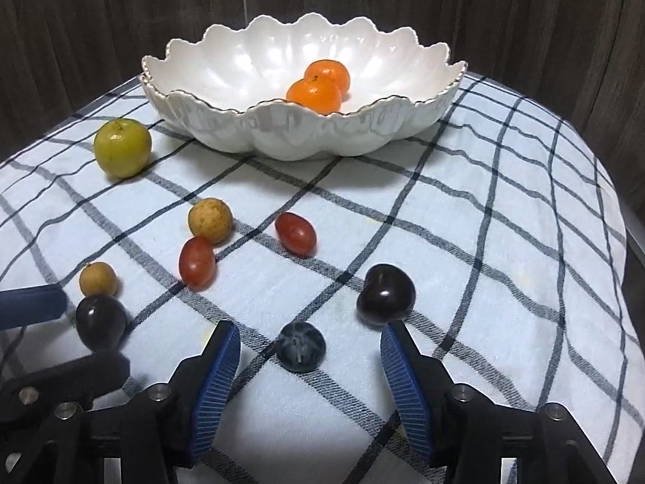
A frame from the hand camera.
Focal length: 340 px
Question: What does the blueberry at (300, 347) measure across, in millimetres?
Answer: 21 millimetres.

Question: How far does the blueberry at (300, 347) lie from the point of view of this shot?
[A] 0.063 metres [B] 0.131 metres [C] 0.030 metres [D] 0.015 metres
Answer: [B]

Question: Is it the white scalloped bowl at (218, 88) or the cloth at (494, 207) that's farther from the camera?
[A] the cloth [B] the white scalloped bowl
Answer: [B]

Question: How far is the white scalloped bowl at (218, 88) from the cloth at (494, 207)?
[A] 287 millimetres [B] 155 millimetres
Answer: [A]

